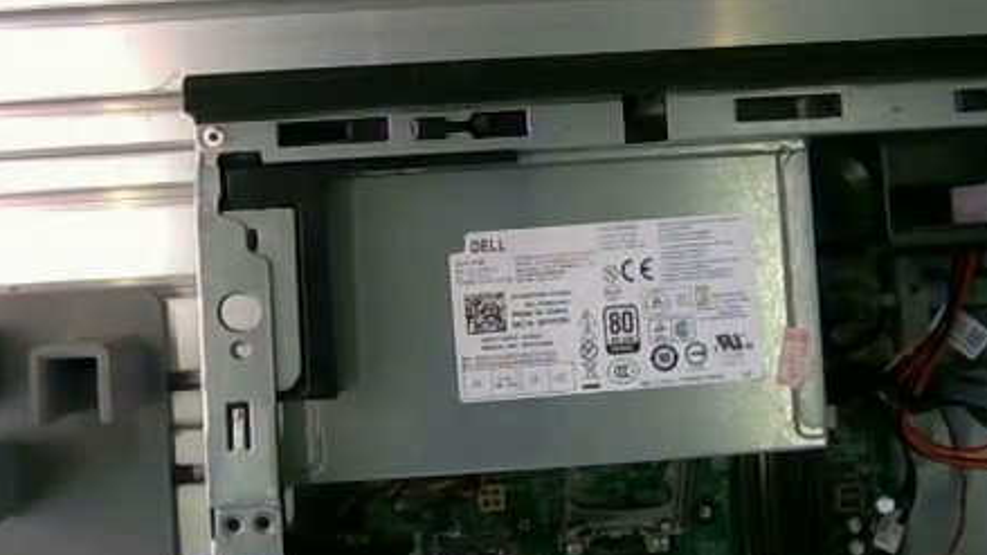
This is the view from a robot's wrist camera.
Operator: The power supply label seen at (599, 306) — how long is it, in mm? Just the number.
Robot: 76
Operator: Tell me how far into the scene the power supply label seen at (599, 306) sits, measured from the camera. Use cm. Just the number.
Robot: 22.3
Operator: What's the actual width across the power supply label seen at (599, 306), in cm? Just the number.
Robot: 4.2
